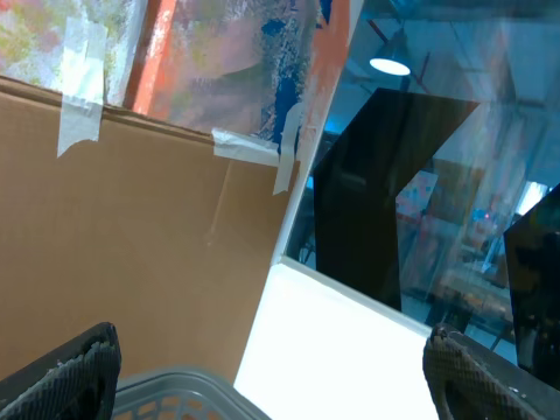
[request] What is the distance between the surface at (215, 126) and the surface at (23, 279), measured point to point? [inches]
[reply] About 13.9 in apart.
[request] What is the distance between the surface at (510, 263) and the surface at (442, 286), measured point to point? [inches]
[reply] About 4.7 in apart.
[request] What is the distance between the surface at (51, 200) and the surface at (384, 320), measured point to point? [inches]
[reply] About 24.0 in apart.
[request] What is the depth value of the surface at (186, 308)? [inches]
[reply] The surface at (186, 308) sits about 27.9 in away.
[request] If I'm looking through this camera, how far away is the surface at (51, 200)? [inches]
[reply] 17.9 in.
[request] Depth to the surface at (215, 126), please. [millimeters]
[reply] Looks like 631 mm.
